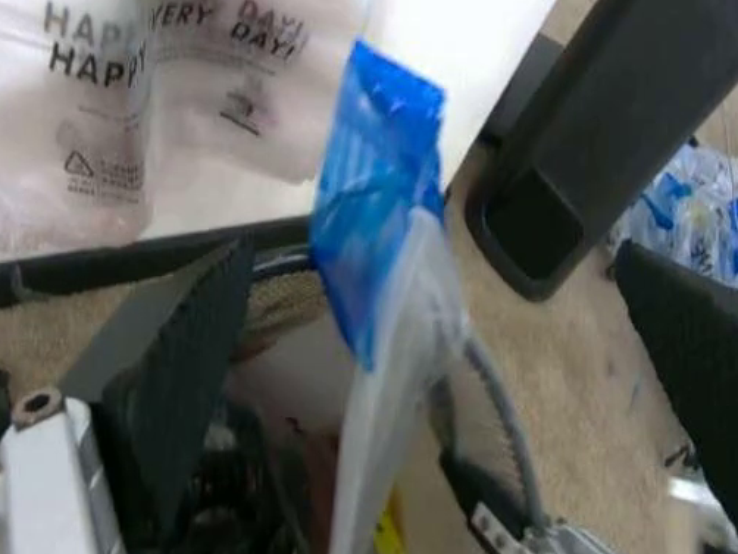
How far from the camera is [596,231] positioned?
2.681 ft

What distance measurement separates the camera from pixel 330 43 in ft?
1.357

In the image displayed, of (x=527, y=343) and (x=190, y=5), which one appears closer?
(x=190, y=5)

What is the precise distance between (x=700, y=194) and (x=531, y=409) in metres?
0.632

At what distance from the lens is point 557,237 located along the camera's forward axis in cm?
82.9

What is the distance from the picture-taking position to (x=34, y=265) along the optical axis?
1.629ft

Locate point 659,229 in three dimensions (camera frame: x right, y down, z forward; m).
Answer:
(0.647, -0.078, 1.026)

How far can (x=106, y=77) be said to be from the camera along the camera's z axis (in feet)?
0.997

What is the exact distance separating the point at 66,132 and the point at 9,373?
10.36 inches

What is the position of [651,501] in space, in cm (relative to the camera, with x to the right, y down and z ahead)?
(47.8, 28.4, 78.8)

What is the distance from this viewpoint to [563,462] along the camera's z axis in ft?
2.462

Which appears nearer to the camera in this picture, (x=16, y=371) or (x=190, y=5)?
(x=190, y=5)

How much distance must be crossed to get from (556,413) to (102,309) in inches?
26.62

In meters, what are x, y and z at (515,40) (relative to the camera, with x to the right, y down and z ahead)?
(0.207, -0.251, 0.657)

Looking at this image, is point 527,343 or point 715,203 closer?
point 527,343

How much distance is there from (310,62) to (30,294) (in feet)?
1.152

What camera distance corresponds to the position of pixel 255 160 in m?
0.479

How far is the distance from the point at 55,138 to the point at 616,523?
2.649 ft

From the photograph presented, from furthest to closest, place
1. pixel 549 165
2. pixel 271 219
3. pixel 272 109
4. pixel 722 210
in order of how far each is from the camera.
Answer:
1. pixel 722 210
2. pixel 549 165
3. pixel 271 219
4. pixel 272 109

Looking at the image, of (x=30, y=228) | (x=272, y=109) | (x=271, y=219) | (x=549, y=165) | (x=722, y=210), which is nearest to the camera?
(x=30, y=228)

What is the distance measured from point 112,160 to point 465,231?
68.2 centimetres

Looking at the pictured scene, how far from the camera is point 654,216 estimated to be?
1026 millimetres

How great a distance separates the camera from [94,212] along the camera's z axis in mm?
362
